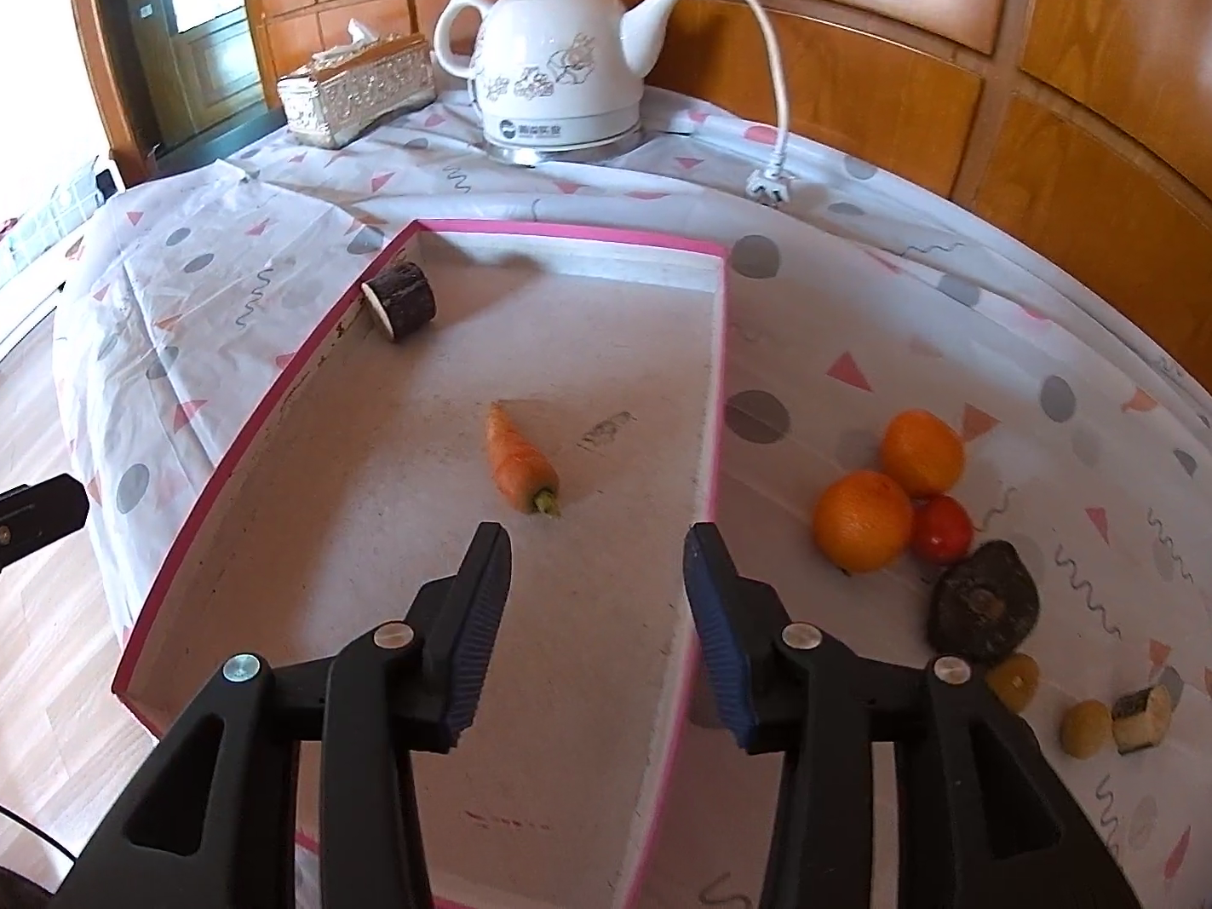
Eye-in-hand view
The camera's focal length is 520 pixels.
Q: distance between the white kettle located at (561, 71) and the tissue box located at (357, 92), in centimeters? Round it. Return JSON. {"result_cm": 29}
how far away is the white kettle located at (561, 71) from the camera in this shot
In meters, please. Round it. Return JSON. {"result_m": 0.35}
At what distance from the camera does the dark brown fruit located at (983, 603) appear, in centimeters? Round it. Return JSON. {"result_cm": 14}
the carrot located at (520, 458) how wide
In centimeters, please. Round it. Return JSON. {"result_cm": 2}
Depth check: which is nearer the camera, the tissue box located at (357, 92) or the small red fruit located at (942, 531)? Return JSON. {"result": "small red fruit"}
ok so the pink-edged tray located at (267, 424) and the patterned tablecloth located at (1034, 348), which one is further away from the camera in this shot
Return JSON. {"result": "patterned tablecloth"}
